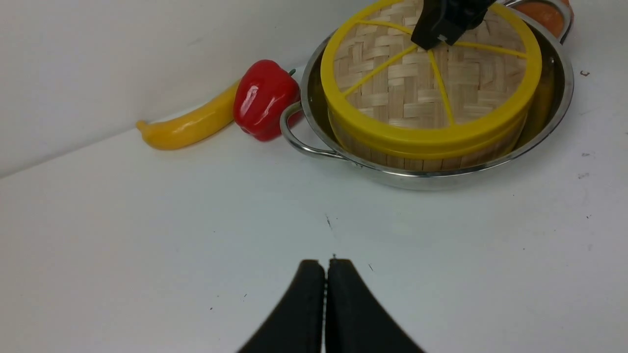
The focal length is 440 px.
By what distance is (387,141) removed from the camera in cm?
41.7

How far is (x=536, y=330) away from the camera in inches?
14.75

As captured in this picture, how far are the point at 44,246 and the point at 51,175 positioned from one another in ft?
0.372

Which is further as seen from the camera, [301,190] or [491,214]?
[301,190]

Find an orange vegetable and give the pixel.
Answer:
(542,12)

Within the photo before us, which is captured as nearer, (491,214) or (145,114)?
(491,214)

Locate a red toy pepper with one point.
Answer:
(265,98)

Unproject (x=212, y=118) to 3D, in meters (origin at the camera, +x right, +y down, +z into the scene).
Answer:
(-0.131, -0.081, 0.560)

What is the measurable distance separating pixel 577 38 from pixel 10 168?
76.9 cm

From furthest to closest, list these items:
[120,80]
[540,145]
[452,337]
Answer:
[120,80] → [540,145] → [452,337]

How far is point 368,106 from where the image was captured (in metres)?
0.432

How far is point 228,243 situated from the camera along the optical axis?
1.573 feet

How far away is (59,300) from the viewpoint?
47.4 centimetres

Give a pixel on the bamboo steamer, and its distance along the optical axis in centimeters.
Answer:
(431, 159), 41.7 centimeters

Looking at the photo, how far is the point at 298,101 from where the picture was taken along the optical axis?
48.2 centimetres

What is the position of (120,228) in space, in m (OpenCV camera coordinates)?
(-0.228, 0.054, 0.518)

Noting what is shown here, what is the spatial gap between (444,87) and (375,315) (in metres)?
0.371

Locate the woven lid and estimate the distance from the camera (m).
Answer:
[417,92], 0.425 m

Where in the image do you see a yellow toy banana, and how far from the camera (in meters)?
(186, 127), 0.553 meters

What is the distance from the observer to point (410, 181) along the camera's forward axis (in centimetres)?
42.8

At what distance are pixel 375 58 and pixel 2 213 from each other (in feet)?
1.643

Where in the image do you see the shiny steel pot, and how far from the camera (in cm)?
[559, 105], 41.5 cm

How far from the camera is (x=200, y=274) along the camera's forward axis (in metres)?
0.463
